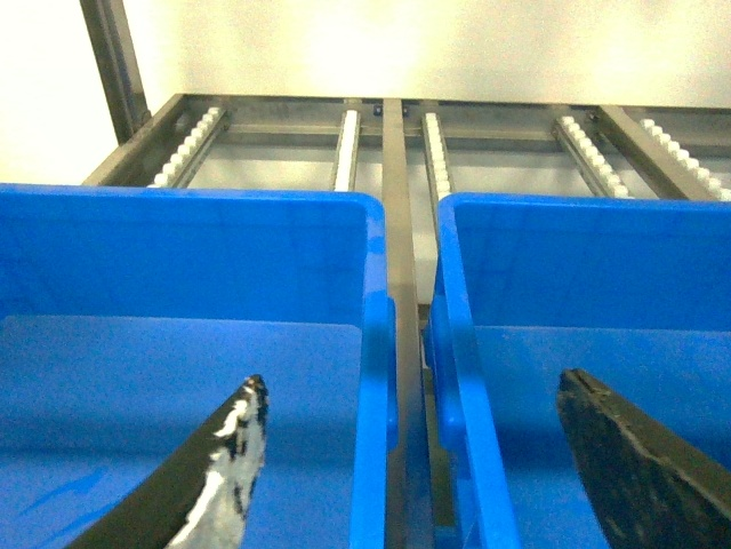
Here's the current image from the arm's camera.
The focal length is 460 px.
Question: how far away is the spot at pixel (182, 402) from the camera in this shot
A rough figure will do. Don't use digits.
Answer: forty-three centimetres

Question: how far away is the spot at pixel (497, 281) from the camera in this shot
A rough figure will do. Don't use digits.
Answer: forty-five centimetres

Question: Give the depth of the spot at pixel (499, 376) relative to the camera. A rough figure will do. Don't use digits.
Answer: forty-five centimetres

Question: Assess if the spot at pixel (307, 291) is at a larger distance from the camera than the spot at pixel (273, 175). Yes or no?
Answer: no

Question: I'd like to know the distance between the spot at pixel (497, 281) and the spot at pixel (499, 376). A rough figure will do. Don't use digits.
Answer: nine centimetres

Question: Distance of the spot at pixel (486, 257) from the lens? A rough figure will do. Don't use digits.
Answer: forty-three centimetres

